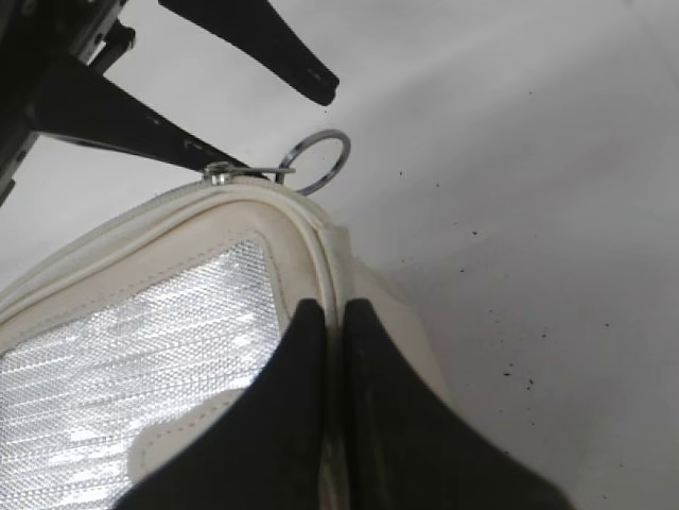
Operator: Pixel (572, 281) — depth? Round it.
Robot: Approximately 20cm
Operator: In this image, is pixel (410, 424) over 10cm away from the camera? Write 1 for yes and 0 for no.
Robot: 0
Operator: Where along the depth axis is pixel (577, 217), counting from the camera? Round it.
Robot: Approximately 21cm
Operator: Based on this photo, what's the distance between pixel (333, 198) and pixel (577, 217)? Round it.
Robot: Approximately 11cm
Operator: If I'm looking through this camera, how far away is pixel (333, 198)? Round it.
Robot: Approximately 25cm
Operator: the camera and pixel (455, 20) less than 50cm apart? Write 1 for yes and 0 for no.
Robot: 1
